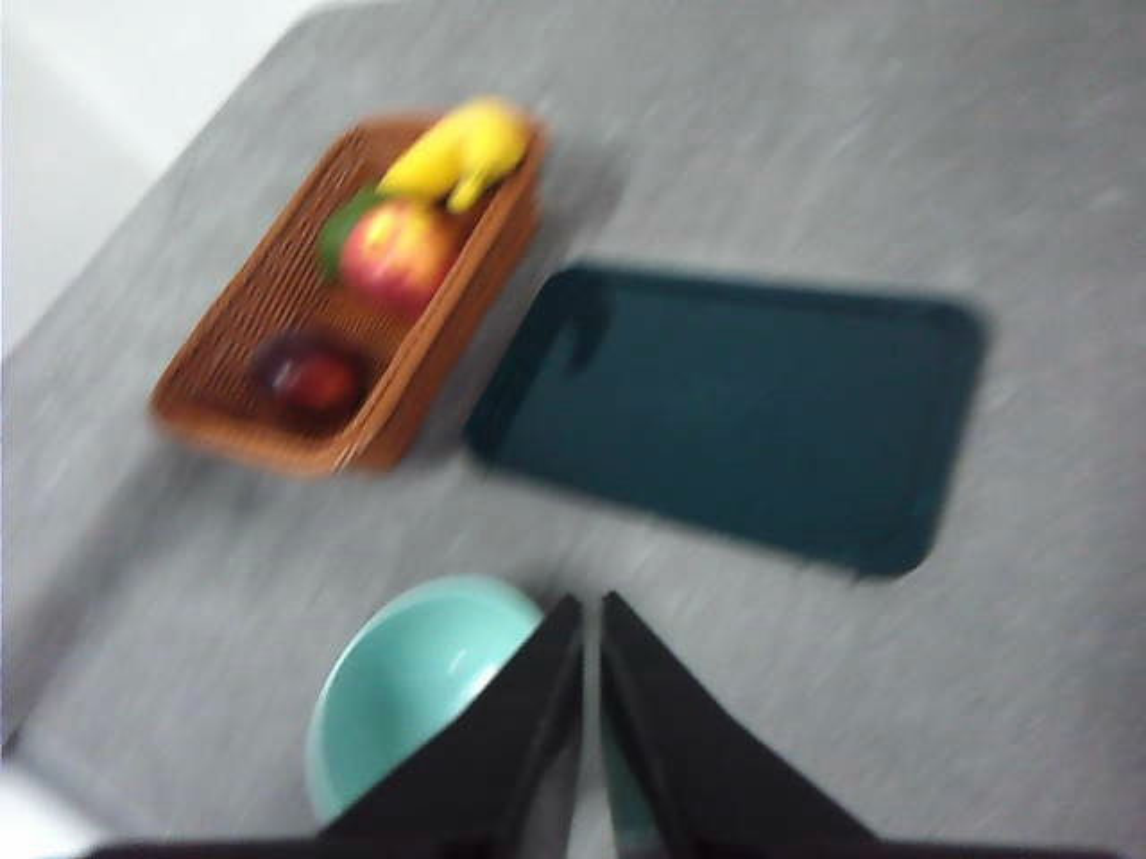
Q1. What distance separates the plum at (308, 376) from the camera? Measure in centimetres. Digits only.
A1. 50.0

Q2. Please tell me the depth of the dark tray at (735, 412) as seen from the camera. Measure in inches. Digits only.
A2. 17.0

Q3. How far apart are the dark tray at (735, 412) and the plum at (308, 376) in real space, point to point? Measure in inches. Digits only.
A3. 10.3

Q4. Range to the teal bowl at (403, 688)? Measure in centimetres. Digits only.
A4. 39.2

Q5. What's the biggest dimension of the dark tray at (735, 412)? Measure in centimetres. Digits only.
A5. 26.8

